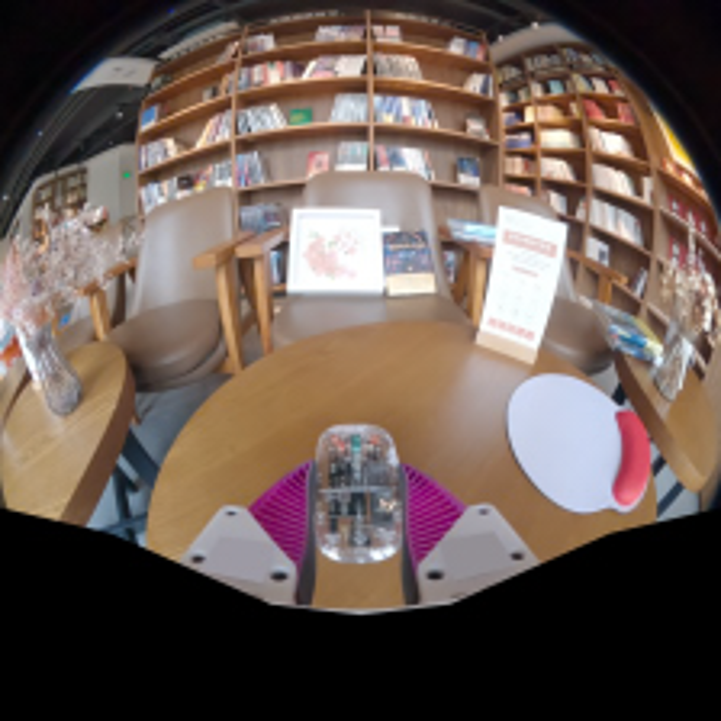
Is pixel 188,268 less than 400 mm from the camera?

no

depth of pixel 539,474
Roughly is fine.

224 mm

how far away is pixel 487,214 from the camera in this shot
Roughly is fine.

856 mm

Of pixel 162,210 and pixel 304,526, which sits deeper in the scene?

pixel 162,210

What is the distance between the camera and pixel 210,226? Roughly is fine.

830 mm

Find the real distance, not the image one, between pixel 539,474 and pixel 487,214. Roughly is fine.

948 mm

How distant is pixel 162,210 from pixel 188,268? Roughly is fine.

312 mm

